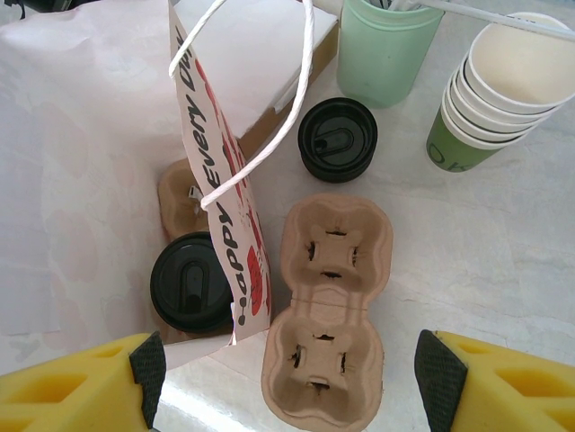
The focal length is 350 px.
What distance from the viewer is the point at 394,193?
437mm

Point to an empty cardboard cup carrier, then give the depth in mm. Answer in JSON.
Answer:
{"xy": [332, 306], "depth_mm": 325}

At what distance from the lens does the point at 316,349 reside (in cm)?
34.8

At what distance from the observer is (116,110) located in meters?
0.312

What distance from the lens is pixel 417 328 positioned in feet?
1.293

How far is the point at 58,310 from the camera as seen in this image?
0.225 metres

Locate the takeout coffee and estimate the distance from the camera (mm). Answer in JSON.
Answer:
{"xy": [190, 283], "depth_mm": 311}

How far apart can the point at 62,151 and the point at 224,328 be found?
0.636 feet

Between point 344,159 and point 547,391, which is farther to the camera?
point 344,159

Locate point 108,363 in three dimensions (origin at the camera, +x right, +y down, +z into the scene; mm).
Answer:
(-36, 30, 73)

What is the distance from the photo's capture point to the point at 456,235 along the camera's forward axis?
0.417 meters

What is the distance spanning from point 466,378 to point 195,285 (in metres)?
0.269

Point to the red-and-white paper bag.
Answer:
(220, 180)

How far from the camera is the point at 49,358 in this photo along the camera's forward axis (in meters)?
0.208

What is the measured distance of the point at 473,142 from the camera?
1.095 ft

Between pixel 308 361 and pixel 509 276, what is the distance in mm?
250

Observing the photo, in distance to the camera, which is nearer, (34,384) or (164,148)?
(34,384)

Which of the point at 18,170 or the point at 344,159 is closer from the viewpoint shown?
the point at 18,170

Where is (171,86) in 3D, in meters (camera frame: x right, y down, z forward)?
(-0.095, -0.110, 0.298)

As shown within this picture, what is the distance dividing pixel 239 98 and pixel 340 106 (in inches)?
4.73
